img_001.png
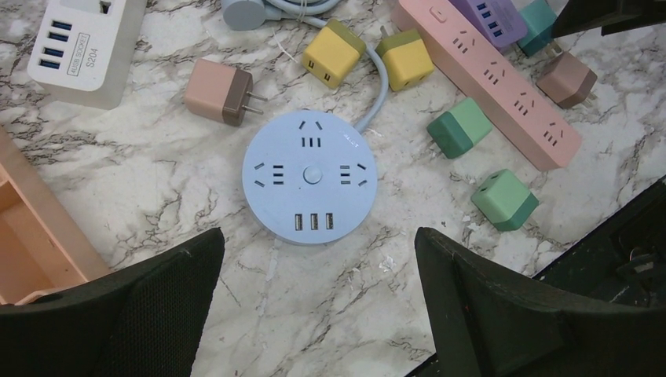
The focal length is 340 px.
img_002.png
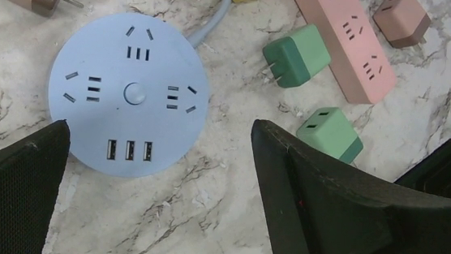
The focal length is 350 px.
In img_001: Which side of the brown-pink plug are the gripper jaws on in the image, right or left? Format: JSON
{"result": "right"}
